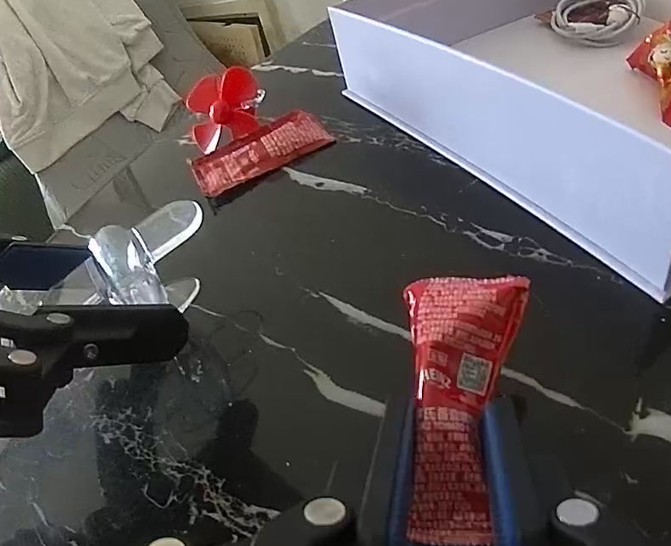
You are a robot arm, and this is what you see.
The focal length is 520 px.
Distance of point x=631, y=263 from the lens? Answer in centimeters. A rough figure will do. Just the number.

16

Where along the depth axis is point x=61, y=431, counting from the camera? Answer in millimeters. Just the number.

193

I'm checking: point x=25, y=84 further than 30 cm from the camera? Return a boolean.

true

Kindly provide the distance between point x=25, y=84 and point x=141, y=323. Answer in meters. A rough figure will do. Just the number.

0.79

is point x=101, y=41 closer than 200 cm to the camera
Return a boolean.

true

